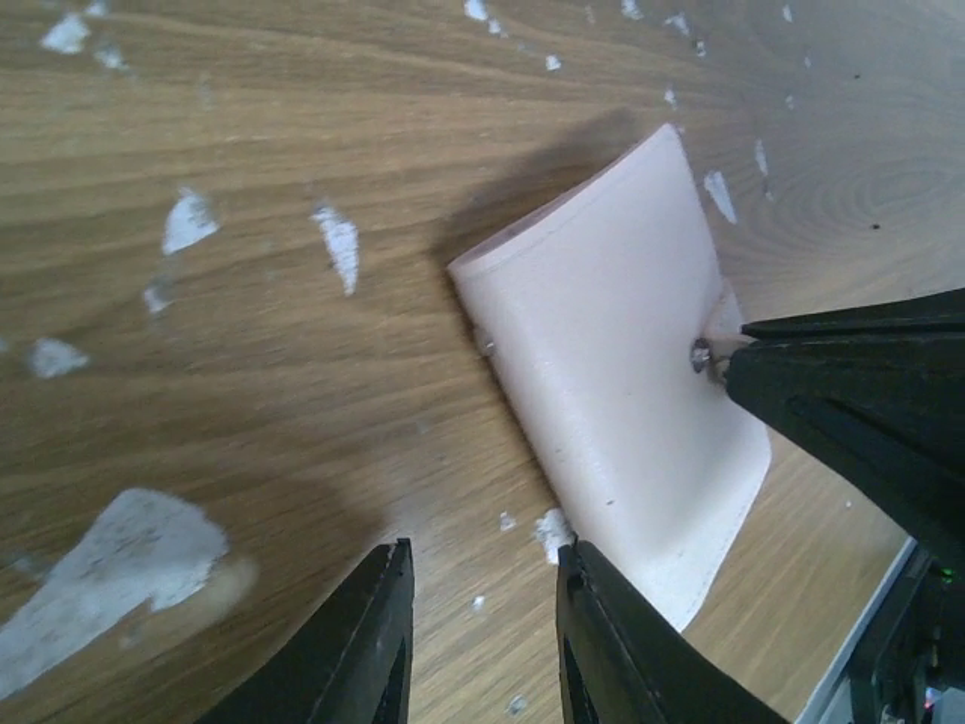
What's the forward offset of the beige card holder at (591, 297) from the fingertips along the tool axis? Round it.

4 centimetres

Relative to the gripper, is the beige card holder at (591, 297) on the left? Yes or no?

No

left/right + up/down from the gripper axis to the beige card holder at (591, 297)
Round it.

Right by 2 centimetres and up by 3 centimetres

